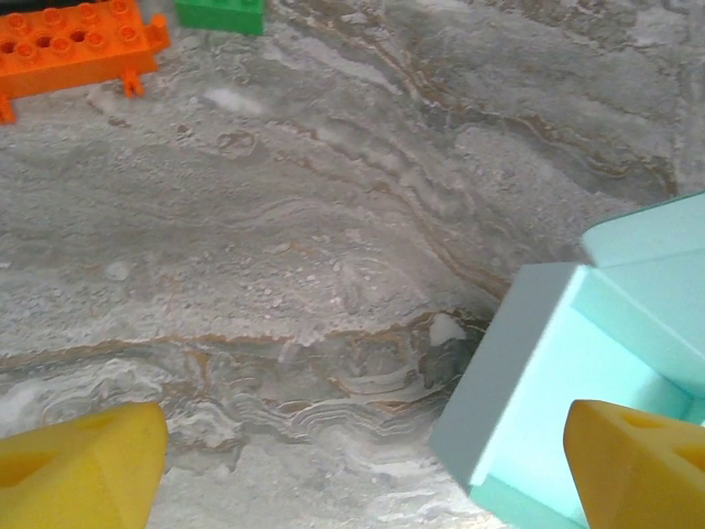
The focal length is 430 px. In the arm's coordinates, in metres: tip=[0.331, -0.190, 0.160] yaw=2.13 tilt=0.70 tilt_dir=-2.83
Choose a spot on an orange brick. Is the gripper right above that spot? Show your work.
Orange brick: at (86, 43)
Spot straight below the gripper: (308, 392)
Error right in the picture ≈ -0.120 m
Error up in the picture ≈ 0.173 m
Picture right, in the arm's axes = (cos(yaw), sin(yaw)) = (cos(2.13), sin(2.13)) = (-0.531, 0.848)
Picture up, in the arm's axes = (-sin(yaw), cos(yaw)) = (-0.848, -0.531)
Move = error right · picture right + error up · picture up = -0.120 · (-0.531, 0.848) + 0.173 · (-0.848, -0.531) = (-0.083, -0.194) m
Goal = tip + move = (0.331, -0.190) + (-0.083, -0.194) = (0.248, -0.384) m
Length of the move = √((-0.083)² + (-0.194)²) = 0.211 m
Lined up (within 0.02 m)? 0.211 ≥ 0.02, so no
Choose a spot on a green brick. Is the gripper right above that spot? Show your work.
Green brick: at (221, 15)
Spot straight below the gripper: (308, 392)
Error right in the picture ≈ -0.057 m
Error up in the picture ≈ 0.208 m
Picture right, in the arm's axes = (cos(yaw), sin(yaw)) = (cos(2.13), sin(2.13)) = (-0.531, 0.848)
Picture up, in the arm's axes = (-sin(yaw), cos(yaw)) = (-0.848, -0.531)
Move = error right · picture right + error up · picture up = -0.057 · (-0.531, 0.848) + 0.208 · (-0.848, -0.531) = (-0.146, -0.159) m
Goal = tip + move = (0.331, -0.190) + (-0.146, -0.159) = (0.185, -0.349) m
Length of the move = √((-0.146)² + (-0.159)²) = 0.216 m
Lined up (within 0.02 m)? 0.216 ≥ 0.02, so no
